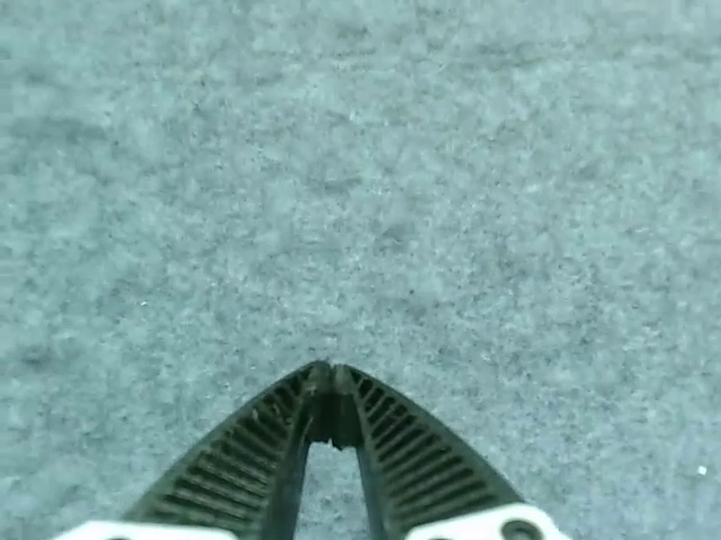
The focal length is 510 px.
Is it more than 4.5 centimetres from the camera to the spot at pixel [447, 479]? Yep.
Please identify which of the spot at pixel [162, 465] and the spot at pixel [366, 70] is nearest the camera. The spot at pixel [162, 465], by the look of it.
Now determine: the spot at pixel [394, 170] or the spot at pixel [207, 448], which is farther from the camera? The spot at pixel [394, 170] is more distant.
Please tell me the depth of the spot at pixel [258, 236] as seen from the camera. Estimated at 14 centimetres.
Quick one: depth of the spot at pixel [580, 99]? Its depth is about 15 centimetres.
Find the real distance, not the image one, between the spot at pixel [394, 170] and the spot at pixel [580, 99]. They're about 6 centimetres apart.
